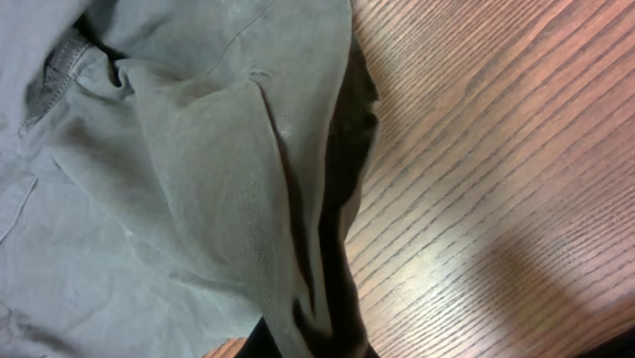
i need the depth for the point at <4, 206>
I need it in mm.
~327 millimeters

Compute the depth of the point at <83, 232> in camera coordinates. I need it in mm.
~315 millimeters

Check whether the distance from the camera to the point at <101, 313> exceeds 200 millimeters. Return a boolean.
True

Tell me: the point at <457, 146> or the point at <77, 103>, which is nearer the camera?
The point at <457, 146>

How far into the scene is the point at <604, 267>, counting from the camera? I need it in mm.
~247 millimeters

